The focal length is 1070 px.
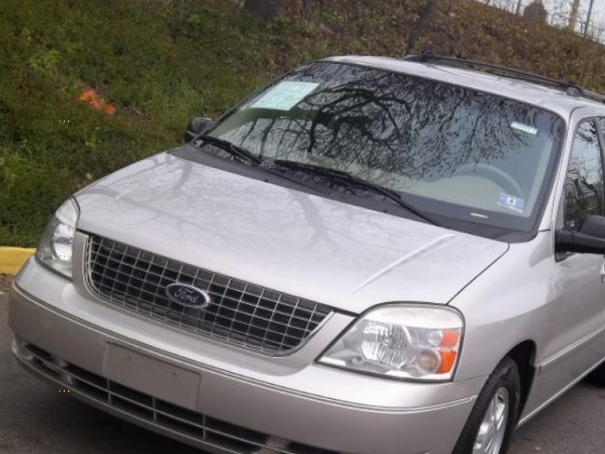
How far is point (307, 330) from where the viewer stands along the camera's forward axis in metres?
3.80

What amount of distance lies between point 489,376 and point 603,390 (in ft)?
11.3

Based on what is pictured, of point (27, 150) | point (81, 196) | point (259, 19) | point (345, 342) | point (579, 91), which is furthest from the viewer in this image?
point (259, 19)

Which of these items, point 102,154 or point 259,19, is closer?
point 102,154

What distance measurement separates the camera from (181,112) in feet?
36.2

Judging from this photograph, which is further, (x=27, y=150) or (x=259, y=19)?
(x=259, y=19)

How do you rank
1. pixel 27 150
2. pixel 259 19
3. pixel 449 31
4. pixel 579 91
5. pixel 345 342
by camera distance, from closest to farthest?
1. pixel 345 342
2. pixel 579 91
3. pixel 27 150
4. pixel 259 19
5. pixel 449 31

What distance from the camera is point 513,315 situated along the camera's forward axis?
425 cm

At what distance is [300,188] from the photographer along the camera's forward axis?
4.71m

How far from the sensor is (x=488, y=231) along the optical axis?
4539 mm

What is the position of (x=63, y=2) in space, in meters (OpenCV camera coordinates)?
(-2.68, -2.52, 12.16)

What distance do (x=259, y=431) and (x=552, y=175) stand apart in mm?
2034

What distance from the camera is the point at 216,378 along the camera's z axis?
378 centimetres

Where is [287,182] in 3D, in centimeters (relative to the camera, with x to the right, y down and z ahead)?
(-7, -20, 478)

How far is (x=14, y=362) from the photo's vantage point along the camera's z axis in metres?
5.60

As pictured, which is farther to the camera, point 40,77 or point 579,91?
point 40,77

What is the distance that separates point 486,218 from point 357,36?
12.1 metres

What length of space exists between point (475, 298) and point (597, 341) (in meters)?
2.13

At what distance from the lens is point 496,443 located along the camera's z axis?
4.55 metres

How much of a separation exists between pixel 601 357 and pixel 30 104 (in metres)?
5.51

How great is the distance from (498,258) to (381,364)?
0.80m

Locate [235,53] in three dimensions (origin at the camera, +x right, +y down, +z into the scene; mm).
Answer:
(-835, -2147, 13379)

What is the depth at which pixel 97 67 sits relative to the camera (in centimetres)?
1113
